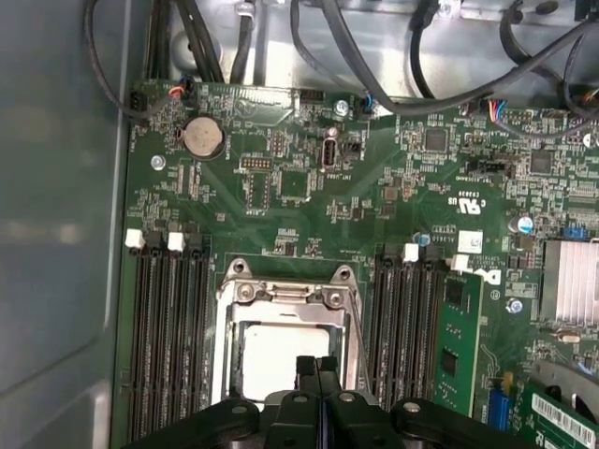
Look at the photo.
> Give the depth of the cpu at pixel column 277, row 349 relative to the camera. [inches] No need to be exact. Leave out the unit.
7
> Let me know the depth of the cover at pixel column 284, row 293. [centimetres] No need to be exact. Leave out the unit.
19
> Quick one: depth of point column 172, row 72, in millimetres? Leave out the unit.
211
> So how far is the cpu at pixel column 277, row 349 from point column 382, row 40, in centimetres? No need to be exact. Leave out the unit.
18
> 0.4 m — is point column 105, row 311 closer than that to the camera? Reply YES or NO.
YES
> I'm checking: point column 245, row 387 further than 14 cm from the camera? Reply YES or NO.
YES
